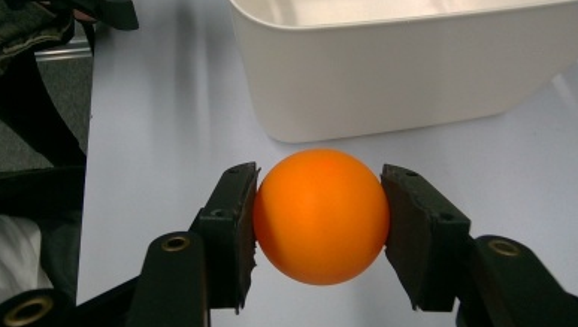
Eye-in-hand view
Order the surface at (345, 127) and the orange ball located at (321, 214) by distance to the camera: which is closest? The orange ball located at (321, 214)
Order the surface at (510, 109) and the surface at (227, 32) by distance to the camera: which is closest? The surface at (510, 109)
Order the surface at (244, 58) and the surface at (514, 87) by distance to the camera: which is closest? The surface at (244, 58)
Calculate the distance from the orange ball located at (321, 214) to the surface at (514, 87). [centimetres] 25.0 cm
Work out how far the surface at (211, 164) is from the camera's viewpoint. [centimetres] 28.4 cm
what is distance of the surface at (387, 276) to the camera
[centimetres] 25.1 cm
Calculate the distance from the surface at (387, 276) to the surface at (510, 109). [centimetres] 18.5 cm
